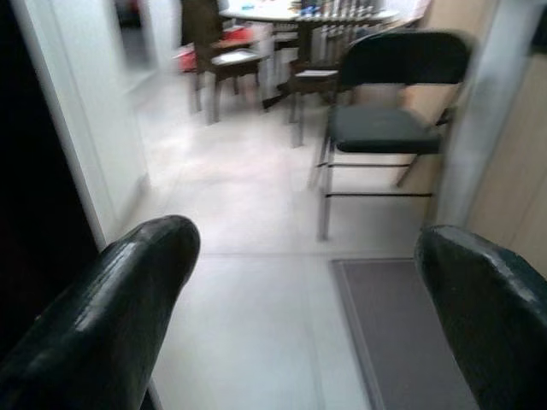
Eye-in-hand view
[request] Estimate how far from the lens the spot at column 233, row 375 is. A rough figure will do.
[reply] about 87 centimeters
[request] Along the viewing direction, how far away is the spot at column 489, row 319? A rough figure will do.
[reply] about 7 centimeters
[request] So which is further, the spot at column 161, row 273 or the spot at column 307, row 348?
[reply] the spot at column 307, row 348
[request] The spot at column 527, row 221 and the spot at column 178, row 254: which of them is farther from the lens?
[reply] the spot at column 527, row 221
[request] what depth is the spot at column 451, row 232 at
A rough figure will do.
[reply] about 9 centimeters
